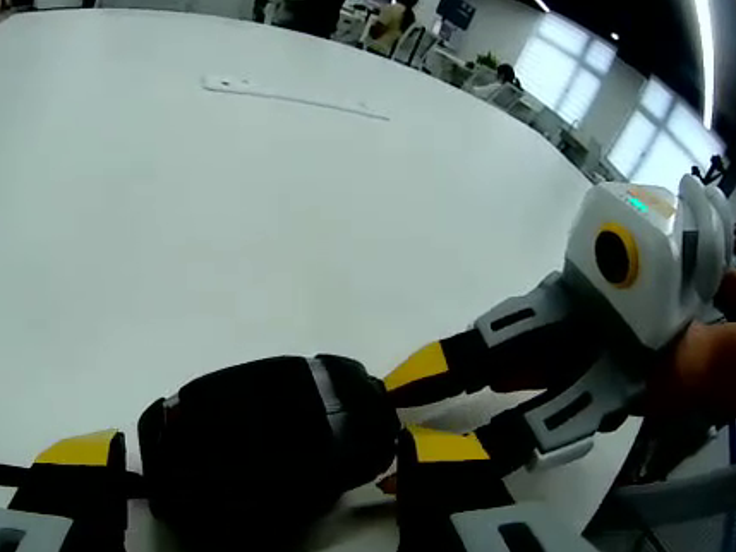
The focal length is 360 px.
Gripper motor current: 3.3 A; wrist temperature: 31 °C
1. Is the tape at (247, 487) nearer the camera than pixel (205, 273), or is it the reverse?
the tape at (247, 487)
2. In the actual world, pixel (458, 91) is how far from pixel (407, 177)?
about 107.7 centimetres
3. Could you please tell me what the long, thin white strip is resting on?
The strip is resting on the white table.
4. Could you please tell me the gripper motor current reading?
It is 3.3 A.
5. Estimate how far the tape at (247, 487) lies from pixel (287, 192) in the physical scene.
about 25.6 centimetres
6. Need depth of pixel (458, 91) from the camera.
about 126.4 centimetres
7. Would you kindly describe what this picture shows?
A wide-angle view shows grey, black and yellow gripper devices around a dark, rounded object at a large white table in an office, with people seated in the background.
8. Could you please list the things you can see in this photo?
In view are a white table, a dark rounded object, gripper parts with yellow tips, a long thin white strip, people, chairs and windows.
